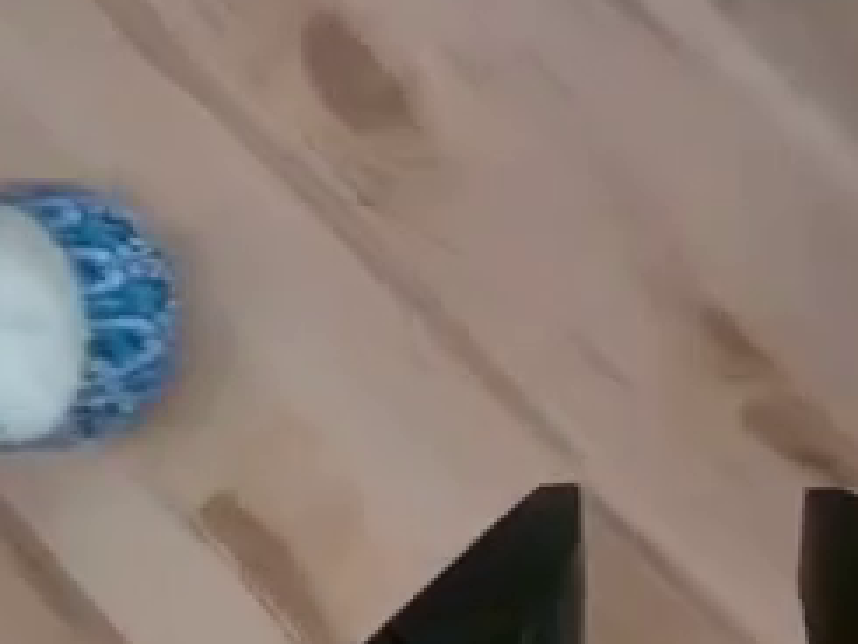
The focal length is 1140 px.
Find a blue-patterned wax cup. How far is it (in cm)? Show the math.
Location: (127, 285)
Edges: (36, 183), (36, 449)
Apparent size = 449 - 183 = 266 px
Physical size: about 6.1 cm
Distance from the camera = focal length * physical size / apparent size = 1140 * 6.1 / 266 = 26.1 cm
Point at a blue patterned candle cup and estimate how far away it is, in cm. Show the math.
Location: (33, 278)
Edges: (36, 183), (36, 449)
Apparent size = 449 - 183 = 266 px
Physical size: about 6.1 cm
Distance from the camera = focal length * physical size / apparent size = 1140 * 6.1 / 266 = 26.1 cm
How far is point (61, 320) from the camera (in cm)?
25.3
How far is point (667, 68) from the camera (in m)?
0.235
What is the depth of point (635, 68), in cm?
23.7
